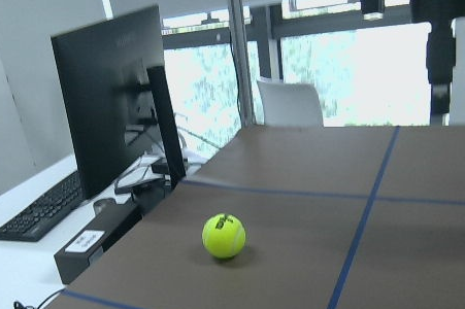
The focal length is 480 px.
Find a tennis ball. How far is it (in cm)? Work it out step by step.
Location: (224, 236)
Endpoints: (223, 213), (223, 258)
Size in the image = 258 − 213 = 45 px
True size ≈ 6.9 cm
Distance = focal length × true size / size in the image = 480 × 6.9 / 45 = 73.6 cm
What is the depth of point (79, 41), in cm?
91.3
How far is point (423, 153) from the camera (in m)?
0.988
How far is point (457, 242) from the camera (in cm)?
69.8
